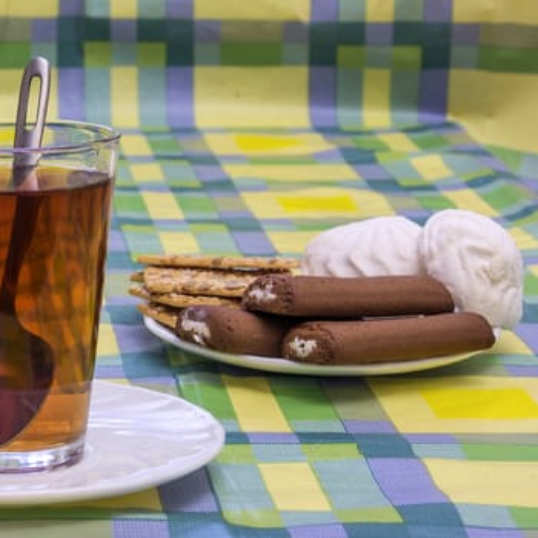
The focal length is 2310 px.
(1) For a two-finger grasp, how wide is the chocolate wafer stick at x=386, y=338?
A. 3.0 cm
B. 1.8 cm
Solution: B.
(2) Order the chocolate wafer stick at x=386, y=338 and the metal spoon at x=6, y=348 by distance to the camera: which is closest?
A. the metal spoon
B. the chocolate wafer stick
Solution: A.
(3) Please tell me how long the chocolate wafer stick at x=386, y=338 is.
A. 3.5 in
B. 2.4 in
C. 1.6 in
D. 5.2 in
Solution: A.
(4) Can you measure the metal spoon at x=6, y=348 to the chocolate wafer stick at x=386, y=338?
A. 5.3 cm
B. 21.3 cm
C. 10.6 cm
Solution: B.
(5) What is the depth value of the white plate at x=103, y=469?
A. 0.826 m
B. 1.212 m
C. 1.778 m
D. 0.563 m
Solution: A.
